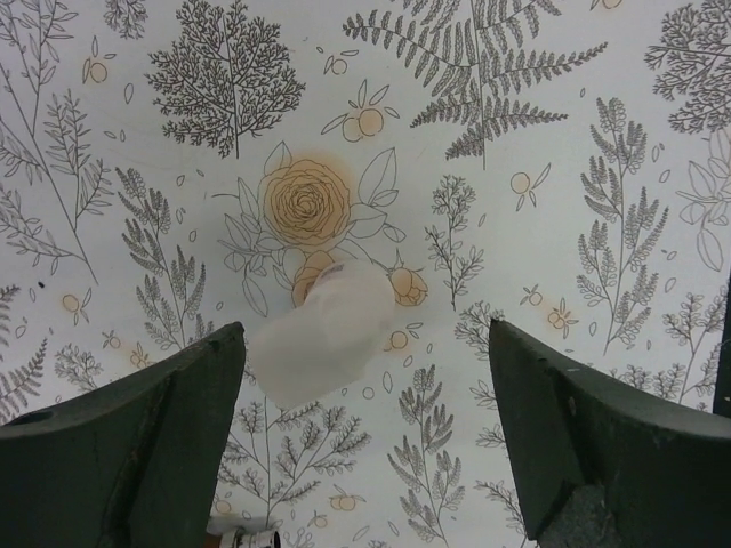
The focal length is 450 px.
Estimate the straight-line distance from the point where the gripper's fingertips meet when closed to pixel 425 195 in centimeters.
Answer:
7.1

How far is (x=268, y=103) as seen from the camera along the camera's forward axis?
0.182 m

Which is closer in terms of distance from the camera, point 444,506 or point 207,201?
point 207,201

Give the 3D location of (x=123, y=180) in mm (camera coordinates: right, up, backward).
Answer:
(-109, 41, -195)

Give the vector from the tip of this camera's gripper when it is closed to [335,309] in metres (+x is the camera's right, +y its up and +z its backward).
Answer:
(-0.011, 0.007, -0.010)

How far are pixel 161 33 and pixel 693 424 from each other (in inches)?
8.31

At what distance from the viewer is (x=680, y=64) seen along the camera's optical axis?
0.553ft

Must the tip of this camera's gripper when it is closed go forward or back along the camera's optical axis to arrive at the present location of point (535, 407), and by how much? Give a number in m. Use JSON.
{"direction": "back", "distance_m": 0.040}

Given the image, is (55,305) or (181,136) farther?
(55,305)

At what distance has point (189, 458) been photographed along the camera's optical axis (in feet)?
0.339

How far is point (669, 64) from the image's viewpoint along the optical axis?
0.169 meters

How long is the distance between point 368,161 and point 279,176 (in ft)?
0.126

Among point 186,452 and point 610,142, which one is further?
point 610,142

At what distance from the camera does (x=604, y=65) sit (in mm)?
170

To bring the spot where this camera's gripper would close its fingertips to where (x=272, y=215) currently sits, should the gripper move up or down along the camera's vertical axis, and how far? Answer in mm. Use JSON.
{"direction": "up", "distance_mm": 46}

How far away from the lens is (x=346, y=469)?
233mm

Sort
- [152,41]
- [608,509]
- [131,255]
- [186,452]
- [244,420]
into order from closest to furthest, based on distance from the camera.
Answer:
[608,509] < [186,452] < [152,41] < [131,255] < [244,420]

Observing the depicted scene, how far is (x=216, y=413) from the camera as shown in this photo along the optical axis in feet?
0.398

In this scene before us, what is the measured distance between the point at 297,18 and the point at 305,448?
19.8cm

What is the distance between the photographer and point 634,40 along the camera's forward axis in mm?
167

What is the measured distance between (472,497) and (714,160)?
192 millimetres

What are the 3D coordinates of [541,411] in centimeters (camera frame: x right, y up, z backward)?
(4.0, -3.2, -10.5)

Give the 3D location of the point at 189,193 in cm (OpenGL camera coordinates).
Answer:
(-8.0, 3.6, -19.5)

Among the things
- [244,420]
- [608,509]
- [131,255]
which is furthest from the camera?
[244,420]

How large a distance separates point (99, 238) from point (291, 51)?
4.75 inches

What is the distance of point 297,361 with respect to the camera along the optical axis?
0.152 metres
